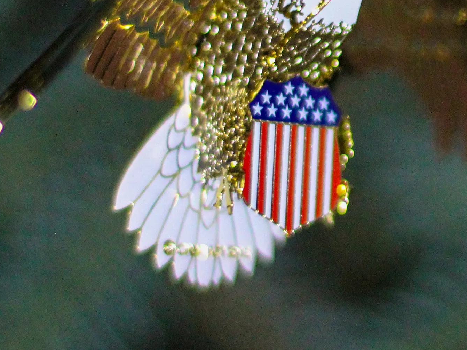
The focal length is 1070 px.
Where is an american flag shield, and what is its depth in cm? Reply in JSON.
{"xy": [293, 153], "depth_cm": 13.9}
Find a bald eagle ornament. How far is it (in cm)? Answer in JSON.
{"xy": [271, 81], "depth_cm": 13.9}
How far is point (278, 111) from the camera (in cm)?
13.9
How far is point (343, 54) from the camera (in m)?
0.146
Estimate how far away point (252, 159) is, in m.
0.139
